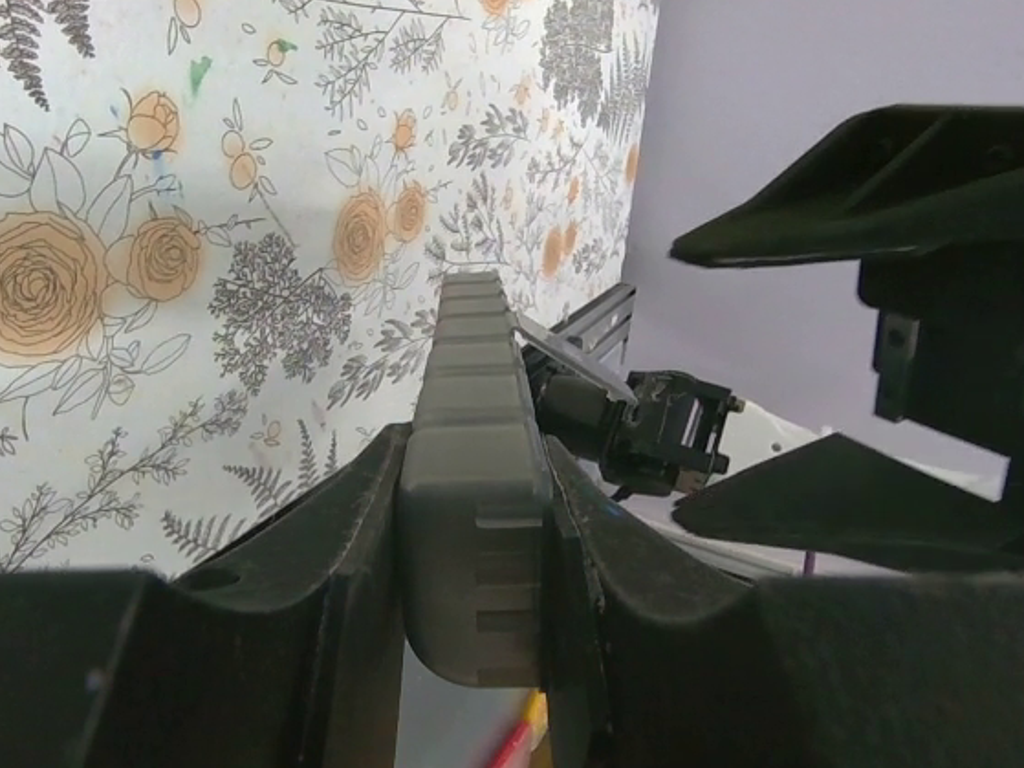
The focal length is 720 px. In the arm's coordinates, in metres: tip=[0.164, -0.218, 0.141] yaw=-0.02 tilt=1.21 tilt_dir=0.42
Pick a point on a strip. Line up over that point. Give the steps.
Strip: at (473, 466)
Going straight down, the gripper lands at: (55, 345)
Gap right in the picture: about -0.030 m, after correcting for the viewing angle (in raw pixels, the point is right of the landing spot)
Gap up in the picture: about 0.018 m, after correcting for the viewing angle (in raw pixels, the point is below the landing spot)
Picture right, in the arm's axes = (cos(yaw), sin(yaw)) = (cos(-0.02), sin(-0.02)) = (1.000, -0.020)
Picture up, in the arm's axes = (-sin(yaw), cos(yaw)) = (0.020, 1.000)
Move = gap right * picture right + gap up * picture up = -0.030 * (1.000, -0.020) + 0.018 * (0.020, 1.000) = (-0.030, 0.019) m
New position = tip + move = (0.164, -0.218) + (-0.030, 0.019) = (0.134, -0.199) m
Length of the move = sqrt((-0.030)^2 + 0.019^2) = 0.036 m
Lined up before the move (within 0.02 m)? 0.036 >= 0.02, so no
